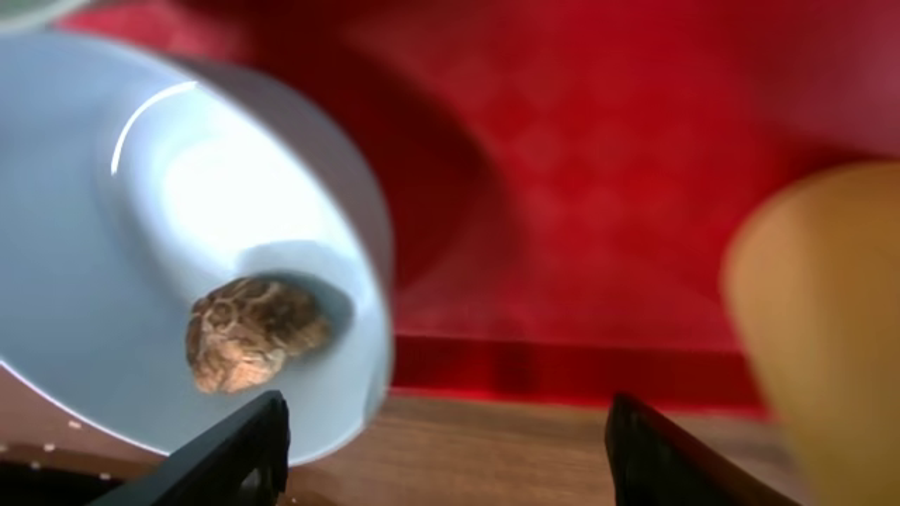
| fingertip plane to the pale blue bowl located at x=128, y=226 | 5.1 cm |
| lateral and vertical TCP move to the pale blue bowl located at x=128, y=226 | left by 9.4 cm / up by 2.1 cm |
